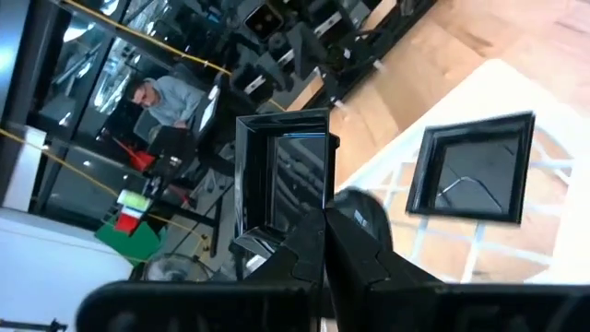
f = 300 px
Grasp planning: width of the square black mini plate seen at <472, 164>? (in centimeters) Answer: 6.3 centimeters.
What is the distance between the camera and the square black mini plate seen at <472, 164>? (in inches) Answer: 6.8 inches.
